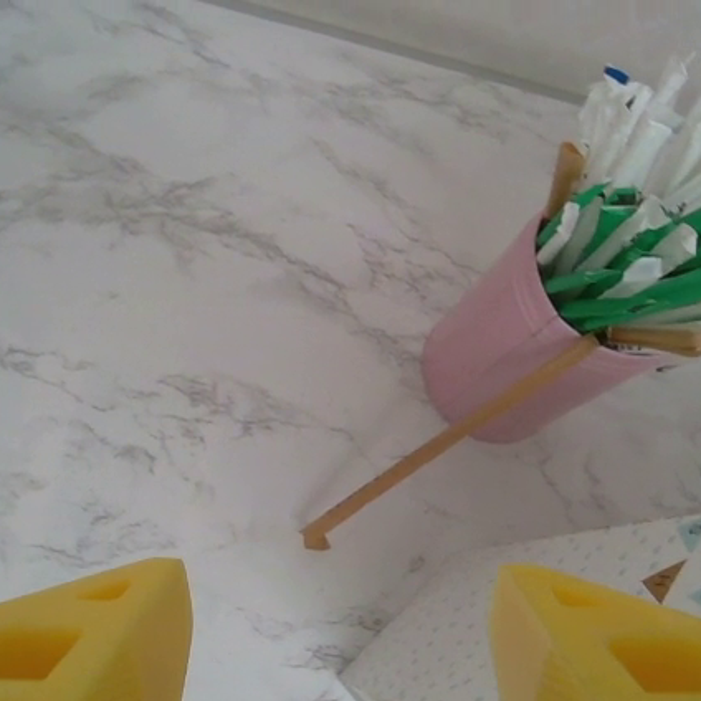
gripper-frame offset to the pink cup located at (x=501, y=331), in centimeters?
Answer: It's 9 centimeters right, 7 centimeters down and 26 centimeters forward.
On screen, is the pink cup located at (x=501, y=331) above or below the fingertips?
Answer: The pink cup located at (x=501, y=331) appears above the fingertips in the frame.
